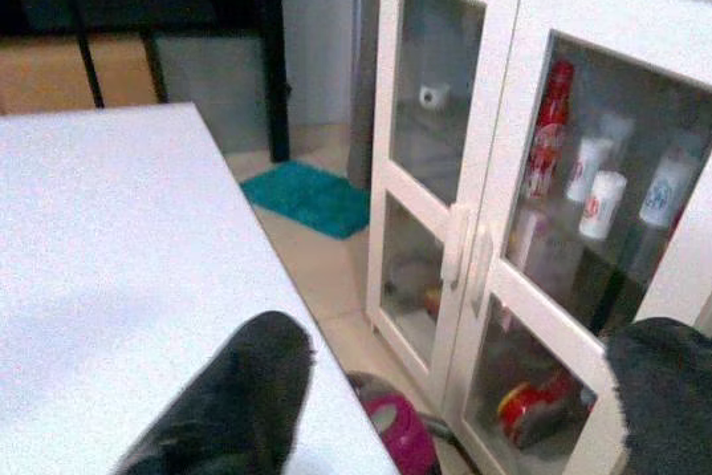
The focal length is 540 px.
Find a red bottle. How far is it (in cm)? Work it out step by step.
Location: (552, 120)
Opposite edges: (533, 202), (566, 62)
Span in pixels = sqrt((566 - 533)^2 + (202 - 62)^2) = 144 px
Actual span ≈ 18.7 cm
Distance from the camera = focal length * actual span / span in pixels = 540 * 18.7 / 144 = 70.1 cm
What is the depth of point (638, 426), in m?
0.087
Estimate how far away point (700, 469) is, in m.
0.071
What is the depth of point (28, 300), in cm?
34.0
